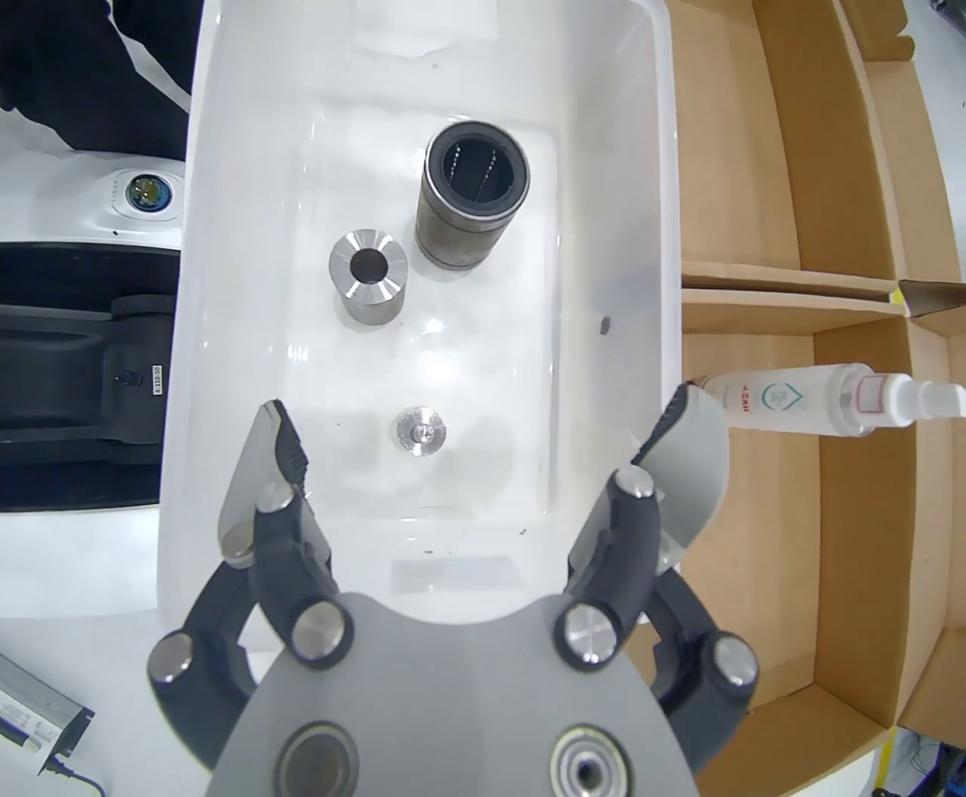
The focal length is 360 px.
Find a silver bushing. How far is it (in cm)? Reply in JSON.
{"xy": [367, 274], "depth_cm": 18.4}
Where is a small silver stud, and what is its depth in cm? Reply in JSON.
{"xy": [422, 432], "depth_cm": 22.7}
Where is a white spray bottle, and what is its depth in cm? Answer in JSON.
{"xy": [815, 399], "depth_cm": 18.2}
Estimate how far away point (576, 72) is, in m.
0.205
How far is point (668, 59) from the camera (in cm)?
16.0
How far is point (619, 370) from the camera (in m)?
0.184
